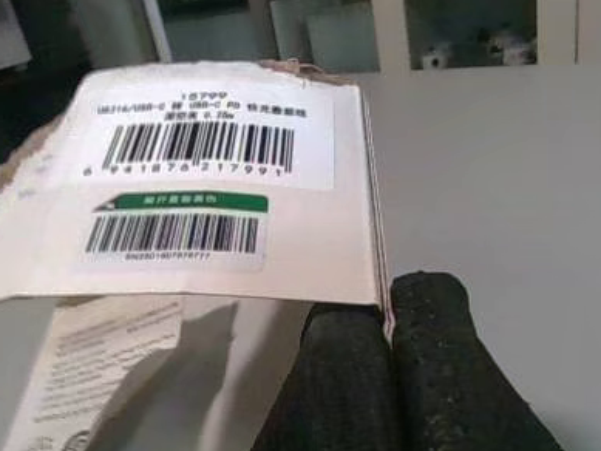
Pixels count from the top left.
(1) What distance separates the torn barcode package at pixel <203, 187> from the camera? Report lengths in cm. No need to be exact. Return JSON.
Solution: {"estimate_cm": 12}
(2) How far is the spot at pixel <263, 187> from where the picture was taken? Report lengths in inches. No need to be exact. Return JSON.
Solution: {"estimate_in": 5}
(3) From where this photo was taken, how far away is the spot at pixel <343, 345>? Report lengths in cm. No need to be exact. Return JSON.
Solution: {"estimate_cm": 8}
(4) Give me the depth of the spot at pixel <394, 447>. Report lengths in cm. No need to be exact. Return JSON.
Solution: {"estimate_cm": 6}
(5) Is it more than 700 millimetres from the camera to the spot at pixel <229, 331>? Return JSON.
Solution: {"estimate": false}
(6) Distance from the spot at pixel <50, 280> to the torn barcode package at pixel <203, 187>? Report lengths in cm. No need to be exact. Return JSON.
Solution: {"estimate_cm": 3}
